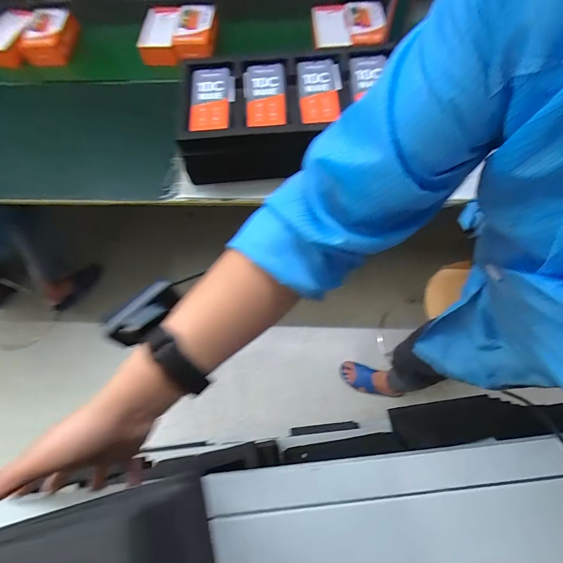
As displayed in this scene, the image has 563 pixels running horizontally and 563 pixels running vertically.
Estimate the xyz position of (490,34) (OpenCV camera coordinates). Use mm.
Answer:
(118, -139, 179)

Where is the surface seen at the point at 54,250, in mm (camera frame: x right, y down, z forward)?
(-1028, -142, 1450)

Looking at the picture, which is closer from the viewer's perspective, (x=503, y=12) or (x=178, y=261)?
(x=503, y=12)

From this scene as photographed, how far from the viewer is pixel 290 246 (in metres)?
0.273

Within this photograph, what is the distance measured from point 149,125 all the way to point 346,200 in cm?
104.7

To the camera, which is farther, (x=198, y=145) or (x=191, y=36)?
(x=191, y=36)

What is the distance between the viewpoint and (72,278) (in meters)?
1.598

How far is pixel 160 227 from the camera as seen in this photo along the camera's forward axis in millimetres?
1649

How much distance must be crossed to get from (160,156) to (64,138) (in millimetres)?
315

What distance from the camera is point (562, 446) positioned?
30.2 centimetres

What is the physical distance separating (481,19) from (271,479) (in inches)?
14.87

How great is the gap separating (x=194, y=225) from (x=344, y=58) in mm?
1204

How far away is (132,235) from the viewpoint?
1.611 metres

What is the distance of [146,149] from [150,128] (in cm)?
13.3

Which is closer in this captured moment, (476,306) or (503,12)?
(503,12)

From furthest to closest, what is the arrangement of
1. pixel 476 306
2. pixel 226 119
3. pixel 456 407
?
pixel 226 119 → pixel 456 407 → pixel 476 306

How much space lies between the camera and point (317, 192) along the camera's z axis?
0.890 ft

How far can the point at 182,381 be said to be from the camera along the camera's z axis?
0.882ft

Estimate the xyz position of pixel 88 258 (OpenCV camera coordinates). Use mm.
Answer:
(-956, -112, 1579)

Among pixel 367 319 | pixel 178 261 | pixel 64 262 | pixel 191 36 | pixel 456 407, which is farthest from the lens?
pixel 178 261

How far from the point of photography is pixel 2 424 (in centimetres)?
161.4

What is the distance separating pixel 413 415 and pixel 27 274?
5.412ft

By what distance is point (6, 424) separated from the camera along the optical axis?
162.2cm
